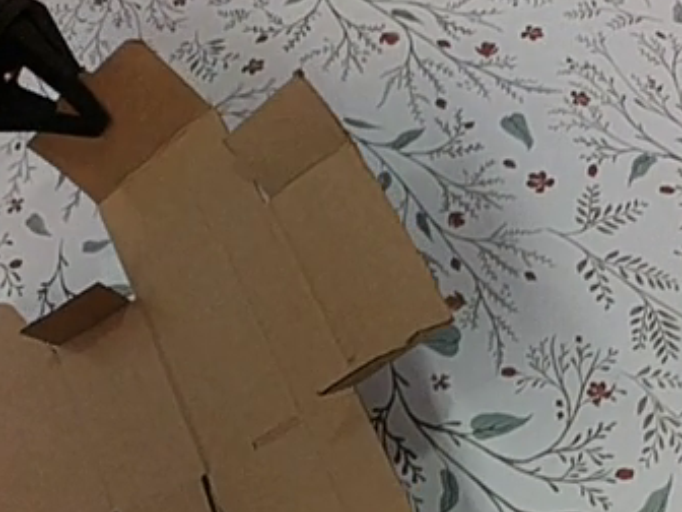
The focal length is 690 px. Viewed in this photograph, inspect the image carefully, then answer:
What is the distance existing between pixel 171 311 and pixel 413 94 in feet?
0.75

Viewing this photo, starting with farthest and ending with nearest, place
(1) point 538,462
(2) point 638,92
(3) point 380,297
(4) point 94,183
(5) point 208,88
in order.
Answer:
(5) point 208,88, (2) point 638,92, (4) point 94,183, (1) point 538,462, (3) point 380,297

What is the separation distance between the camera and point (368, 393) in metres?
0.37

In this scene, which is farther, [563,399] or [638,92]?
[638,92]

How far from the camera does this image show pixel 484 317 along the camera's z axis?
0.39m

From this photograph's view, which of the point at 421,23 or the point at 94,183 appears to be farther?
the point at 421,23

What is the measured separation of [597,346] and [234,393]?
0.20m

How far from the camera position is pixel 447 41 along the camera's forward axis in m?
0.50

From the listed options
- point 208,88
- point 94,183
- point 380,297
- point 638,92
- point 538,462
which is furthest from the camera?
point 208,88

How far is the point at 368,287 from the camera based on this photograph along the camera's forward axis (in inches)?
12.58

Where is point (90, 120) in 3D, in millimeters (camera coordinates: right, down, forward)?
(-137, -75, 358)

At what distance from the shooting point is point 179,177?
0.38 m

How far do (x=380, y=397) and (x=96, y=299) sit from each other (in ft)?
0.54

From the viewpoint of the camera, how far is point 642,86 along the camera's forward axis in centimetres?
45.6

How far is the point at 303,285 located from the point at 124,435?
134 mm

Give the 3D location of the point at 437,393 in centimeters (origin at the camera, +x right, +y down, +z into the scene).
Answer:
(5.2, 7.4, 36.8)

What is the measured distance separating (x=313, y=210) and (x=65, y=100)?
15.0 cm

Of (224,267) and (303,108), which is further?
(224,267)

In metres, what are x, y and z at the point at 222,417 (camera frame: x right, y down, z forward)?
(-0.062, 0.082, 0.349)

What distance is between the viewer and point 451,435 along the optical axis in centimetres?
35.5

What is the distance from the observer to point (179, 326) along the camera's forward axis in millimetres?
367

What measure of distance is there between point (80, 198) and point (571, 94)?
35.7cm

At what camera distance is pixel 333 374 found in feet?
1.06
